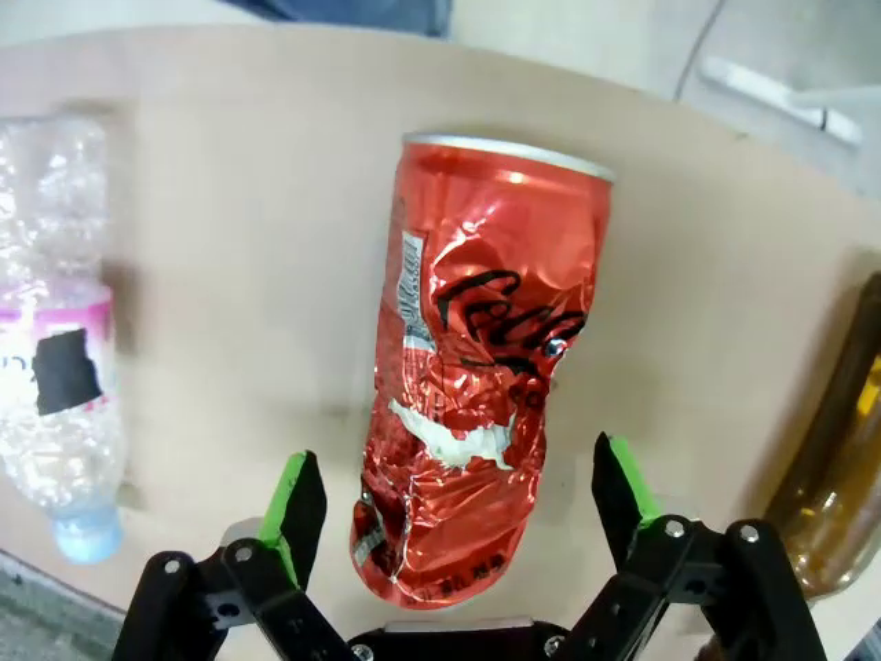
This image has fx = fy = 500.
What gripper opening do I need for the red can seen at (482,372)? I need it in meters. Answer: 0.042 m
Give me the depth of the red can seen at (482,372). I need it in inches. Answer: 4.2 in
